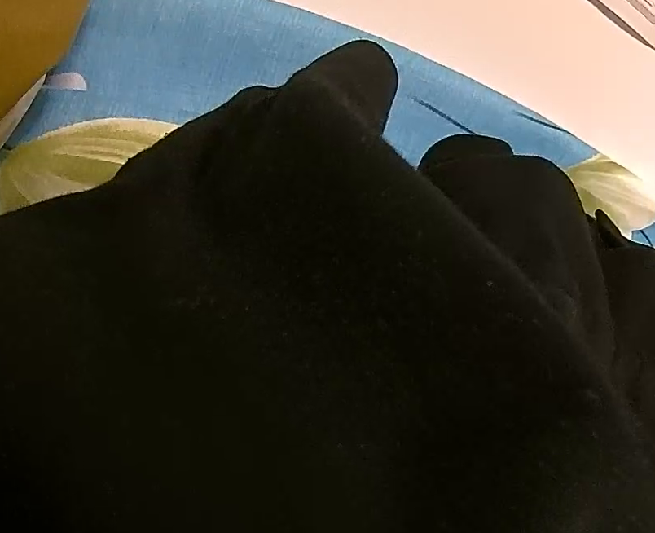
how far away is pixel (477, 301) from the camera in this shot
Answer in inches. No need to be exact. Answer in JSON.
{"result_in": 4}

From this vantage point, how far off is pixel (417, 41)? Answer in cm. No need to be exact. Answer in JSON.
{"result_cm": 25}

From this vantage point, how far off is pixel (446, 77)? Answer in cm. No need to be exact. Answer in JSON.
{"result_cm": 27}

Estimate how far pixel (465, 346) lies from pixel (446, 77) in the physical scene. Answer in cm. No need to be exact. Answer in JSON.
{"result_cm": 22}

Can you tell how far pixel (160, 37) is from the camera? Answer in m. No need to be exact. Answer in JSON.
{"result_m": 0.22}

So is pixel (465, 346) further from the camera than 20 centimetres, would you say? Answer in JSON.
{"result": false}

